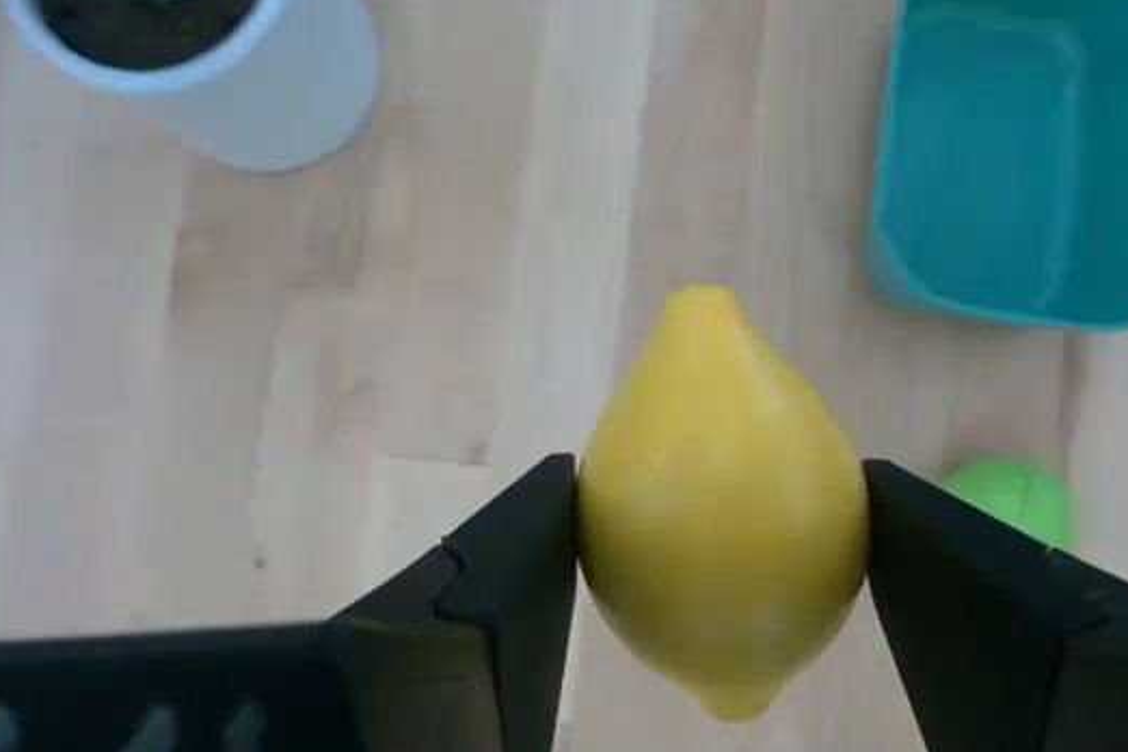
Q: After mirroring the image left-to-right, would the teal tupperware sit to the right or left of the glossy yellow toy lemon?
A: left
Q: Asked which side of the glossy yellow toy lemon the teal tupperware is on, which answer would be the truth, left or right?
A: right
